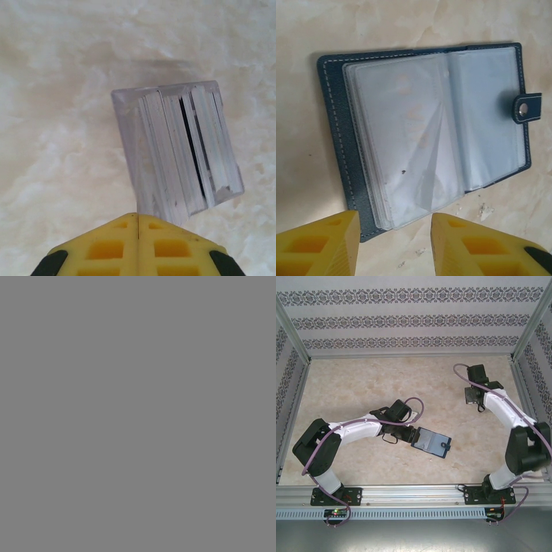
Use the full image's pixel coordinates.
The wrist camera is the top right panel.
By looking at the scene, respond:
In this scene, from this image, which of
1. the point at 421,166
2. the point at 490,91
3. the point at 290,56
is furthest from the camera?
the point at 490,91

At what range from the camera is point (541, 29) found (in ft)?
0.68

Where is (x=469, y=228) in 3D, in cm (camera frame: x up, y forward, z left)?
(-3.0, 7.6, -1.8)

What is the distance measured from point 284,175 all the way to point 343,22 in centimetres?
8.7

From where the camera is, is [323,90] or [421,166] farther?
[421,166]

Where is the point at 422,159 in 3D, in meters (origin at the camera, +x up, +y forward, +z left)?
(-0.013, 0.140, -0.005)

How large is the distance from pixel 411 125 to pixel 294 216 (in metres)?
0.08

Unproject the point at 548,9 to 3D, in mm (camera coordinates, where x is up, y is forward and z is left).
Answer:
(113, 211, -118)

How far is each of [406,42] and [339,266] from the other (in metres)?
0.12

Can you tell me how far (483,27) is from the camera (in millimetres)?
173

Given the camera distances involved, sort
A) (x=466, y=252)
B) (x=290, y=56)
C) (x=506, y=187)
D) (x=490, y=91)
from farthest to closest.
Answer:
1. (x=506, y=187)
2. (x=490, y=91)
3. (x=290, y=56)
4. (x=466, y=252)

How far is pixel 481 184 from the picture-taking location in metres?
0.17

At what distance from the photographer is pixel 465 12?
16.3 cm

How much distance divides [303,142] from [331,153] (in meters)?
0.02

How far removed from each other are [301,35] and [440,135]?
9.7 centimetres

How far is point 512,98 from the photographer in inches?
7.13

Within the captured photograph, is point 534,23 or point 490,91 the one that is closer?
point 490,91

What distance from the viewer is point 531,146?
214 millimetres

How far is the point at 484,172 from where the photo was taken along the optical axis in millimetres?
171

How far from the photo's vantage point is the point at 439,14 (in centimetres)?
15.2

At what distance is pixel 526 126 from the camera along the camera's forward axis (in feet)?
0.64

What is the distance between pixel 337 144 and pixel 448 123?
0.235 ft

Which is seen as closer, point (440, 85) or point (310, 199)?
point (310, 199)
